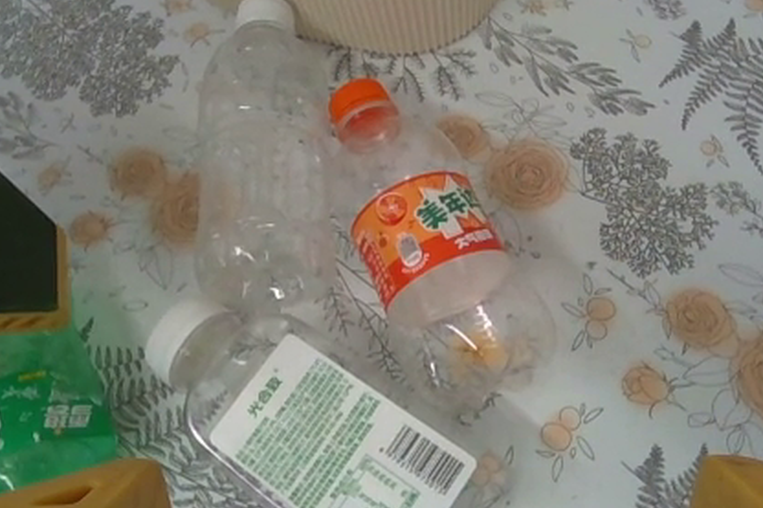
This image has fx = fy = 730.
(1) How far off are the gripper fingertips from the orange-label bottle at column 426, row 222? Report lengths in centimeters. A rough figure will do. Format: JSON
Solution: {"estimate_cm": 20}
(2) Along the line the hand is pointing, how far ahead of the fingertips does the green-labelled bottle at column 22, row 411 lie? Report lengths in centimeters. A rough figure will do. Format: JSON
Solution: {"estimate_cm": 15}
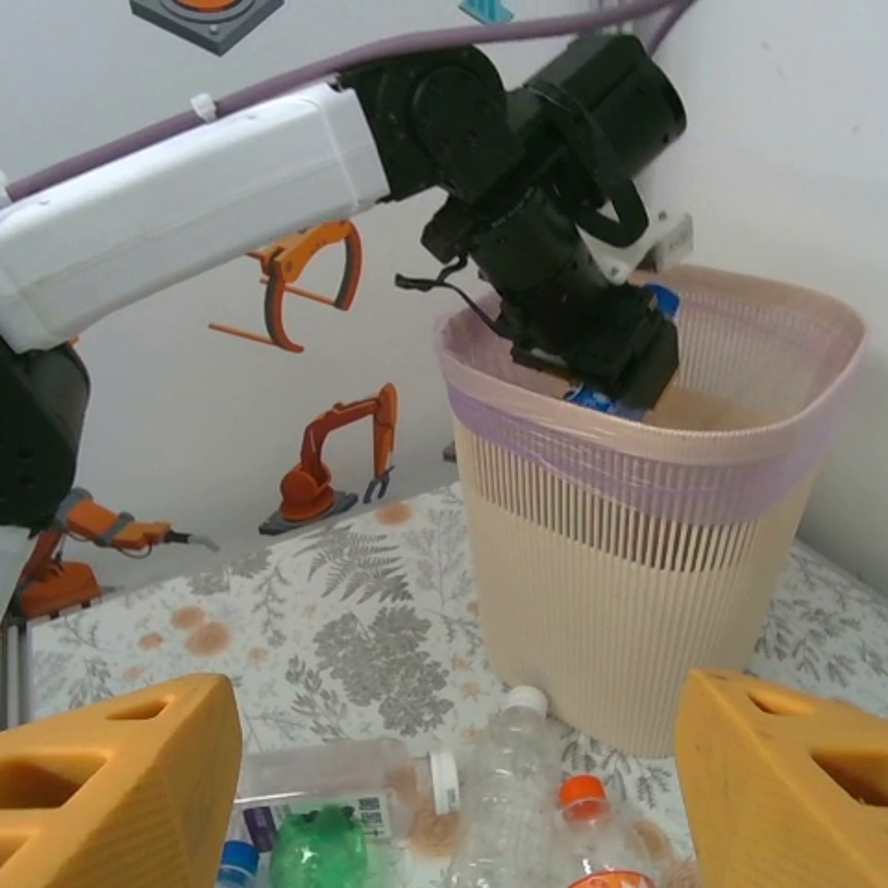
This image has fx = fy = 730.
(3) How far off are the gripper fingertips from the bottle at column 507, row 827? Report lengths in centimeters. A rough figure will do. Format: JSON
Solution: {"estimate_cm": 45}
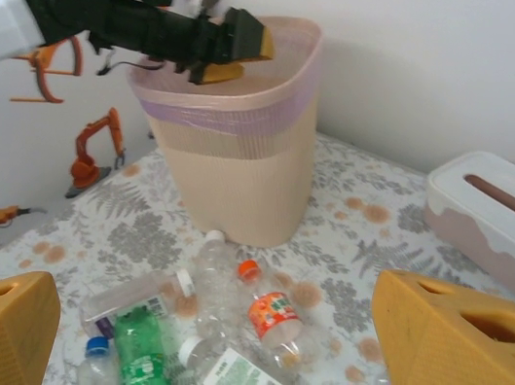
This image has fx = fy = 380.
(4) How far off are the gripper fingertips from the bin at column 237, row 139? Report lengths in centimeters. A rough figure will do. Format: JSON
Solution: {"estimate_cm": 39}
